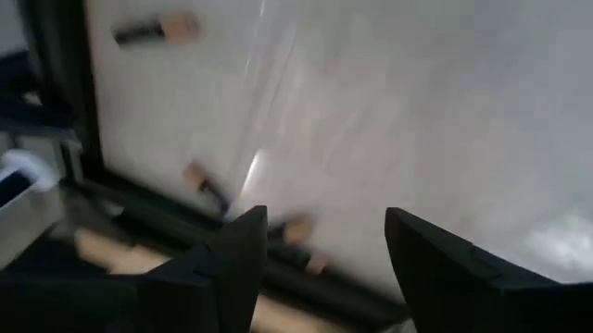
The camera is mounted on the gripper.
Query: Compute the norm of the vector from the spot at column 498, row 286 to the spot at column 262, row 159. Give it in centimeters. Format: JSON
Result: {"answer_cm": 15}
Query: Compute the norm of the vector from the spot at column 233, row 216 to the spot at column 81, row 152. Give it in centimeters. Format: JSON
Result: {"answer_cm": 12}
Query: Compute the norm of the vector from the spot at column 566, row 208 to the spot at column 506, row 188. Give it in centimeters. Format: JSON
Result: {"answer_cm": 3}
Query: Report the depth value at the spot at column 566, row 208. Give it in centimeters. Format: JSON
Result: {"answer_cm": 16}
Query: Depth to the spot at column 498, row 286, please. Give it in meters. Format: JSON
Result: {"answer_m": 0.06}
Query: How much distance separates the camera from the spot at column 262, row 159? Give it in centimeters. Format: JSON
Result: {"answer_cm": 19}
